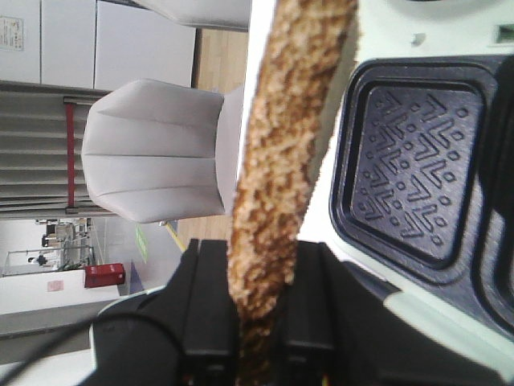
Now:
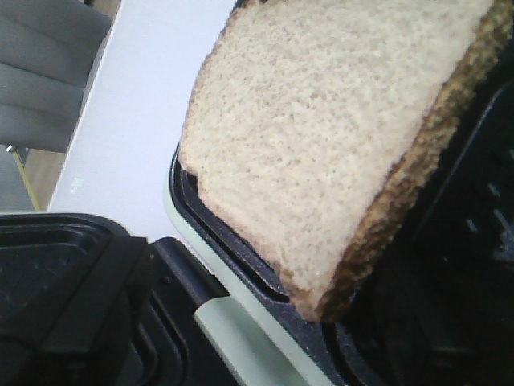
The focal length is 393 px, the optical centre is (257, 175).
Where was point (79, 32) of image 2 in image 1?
[200, 114]
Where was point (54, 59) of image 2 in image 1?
[187, 141]
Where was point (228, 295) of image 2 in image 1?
[401, 291]
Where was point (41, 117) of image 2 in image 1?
[189, 190]
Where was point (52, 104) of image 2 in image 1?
[194, 178]
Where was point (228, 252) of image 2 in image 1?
[392, 261]
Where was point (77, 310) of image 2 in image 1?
on the gripper
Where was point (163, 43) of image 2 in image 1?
hidden
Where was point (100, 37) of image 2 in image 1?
[217, 112]
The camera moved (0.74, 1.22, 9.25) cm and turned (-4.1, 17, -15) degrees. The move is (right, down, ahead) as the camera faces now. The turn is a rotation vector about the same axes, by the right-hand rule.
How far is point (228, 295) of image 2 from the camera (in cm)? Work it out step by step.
In image 1: (401, 291)
Lens distortion: small
Without the rotation = (401, 291) rotated by (4.1, -17, 15) degrees = (250, 272)
Disparity in y = 272 - 295 = -23 px
Pixels from centre = 272 - 175 = 97 px
Depth = (focal length · move down - pixels from centre · move ahead) / disparity = (393 · 1.22 - 97 · 9.25) / (-23) = (479.46 - 897.25) / (-23) = -417.79 / (-23) = 18.2 cm
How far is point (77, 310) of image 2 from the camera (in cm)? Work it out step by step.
In image 1: it moves with the camera, so can't triangulate
Depth ≈ 7.7 cm
